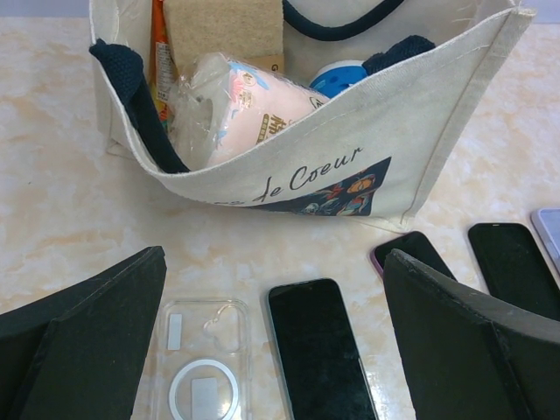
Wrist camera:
(1) Robot self-check: advance 0.72 inches in gripper direction; still short of the black phone at (327, 388)?
Solution: No
(2) How far would my fingertips travel in a straight line to get to the phone case at (203, 349)?
Solution: Around 8.1 inches
(3) Where is the black phone at (327, 388) left-right relative to the gripper fingers, and how far?
Solution: Right by 1.9 inches
